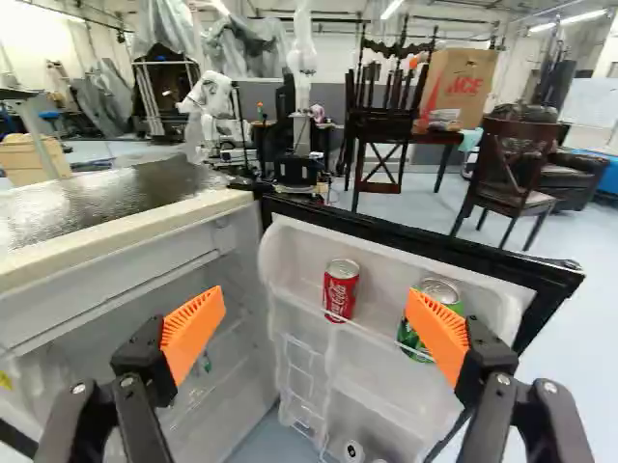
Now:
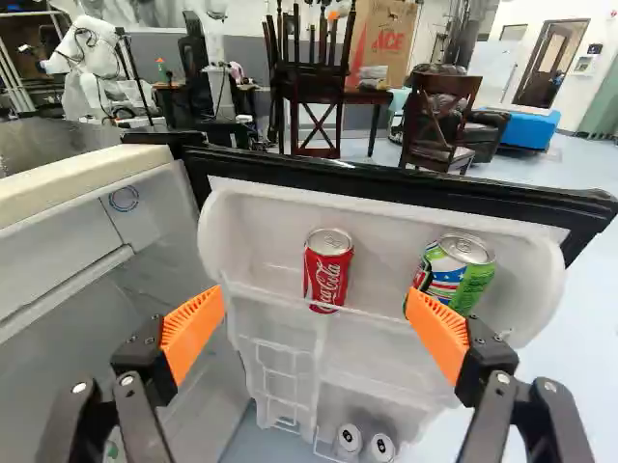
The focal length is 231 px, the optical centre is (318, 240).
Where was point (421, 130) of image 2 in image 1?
[490, 173]
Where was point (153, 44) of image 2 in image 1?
[256, 91]
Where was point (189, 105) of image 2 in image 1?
[276, 140]
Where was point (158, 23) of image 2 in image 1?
[263, 74]
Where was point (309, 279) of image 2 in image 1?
[325, 293]
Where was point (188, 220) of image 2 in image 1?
[256, 239]
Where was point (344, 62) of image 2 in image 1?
[414, 107]
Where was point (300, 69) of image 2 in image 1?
[372, 114]
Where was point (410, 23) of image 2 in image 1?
[490, 69]
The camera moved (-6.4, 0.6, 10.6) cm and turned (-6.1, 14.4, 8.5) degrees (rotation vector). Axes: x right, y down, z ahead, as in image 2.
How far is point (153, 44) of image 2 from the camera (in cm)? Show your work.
Match in image 1: (256, 91)
Lens distortion: small
Corrected for the turn = (256, 91) rotated by (6.1, -14.4, -8.5) degrees = (149, 49)
Shift in y = 49 - 44 = 5 px, too small to triangulate
Depth by eye ≈ 230.6 cm
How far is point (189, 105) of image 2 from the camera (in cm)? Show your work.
Match in image 1: (276, 140)
Lens distortion: small
Corrected for the turn = (276, 140) rotated by (6.1, -14.4, -8.5) degrees = (188, 111)
Shift in y = 111 - 105 = 6 px, too small to triangulate
Depth by eye ≈ 223.3 cm
